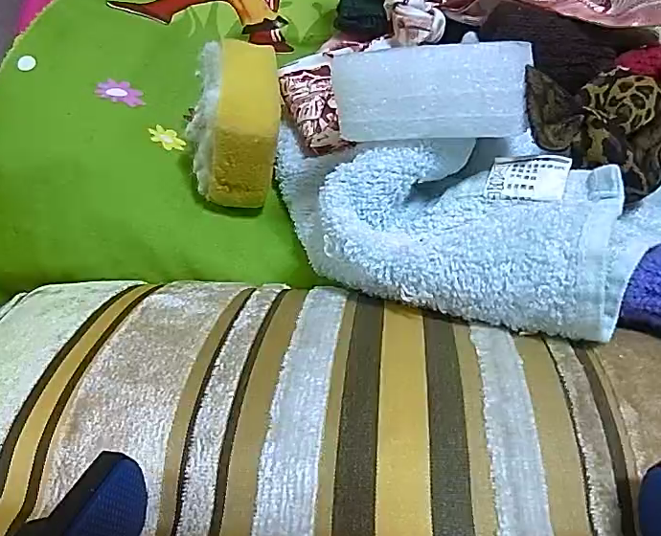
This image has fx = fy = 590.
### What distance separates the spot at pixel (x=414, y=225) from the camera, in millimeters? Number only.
164

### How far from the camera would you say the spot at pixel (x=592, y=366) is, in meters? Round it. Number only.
0.13

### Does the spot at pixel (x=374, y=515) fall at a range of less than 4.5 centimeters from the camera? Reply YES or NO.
NO

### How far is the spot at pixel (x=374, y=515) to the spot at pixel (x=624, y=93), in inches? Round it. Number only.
7

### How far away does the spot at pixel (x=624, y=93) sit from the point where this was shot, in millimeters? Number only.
190

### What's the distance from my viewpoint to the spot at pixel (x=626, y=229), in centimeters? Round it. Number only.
15

